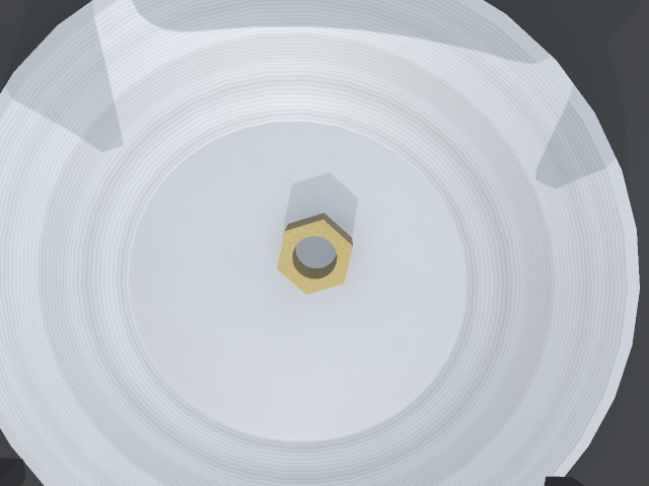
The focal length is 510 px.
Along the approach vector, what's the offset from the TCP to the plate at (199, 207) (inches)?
2.4 inches
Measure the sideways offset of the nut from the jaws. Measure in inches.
0.1 inches to the right
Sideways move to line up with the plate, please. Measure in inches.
1.2 inches to the left
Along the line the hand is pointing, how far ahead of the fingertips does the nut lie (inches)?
2.1 inches
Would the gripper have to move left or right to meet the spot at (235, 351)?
left
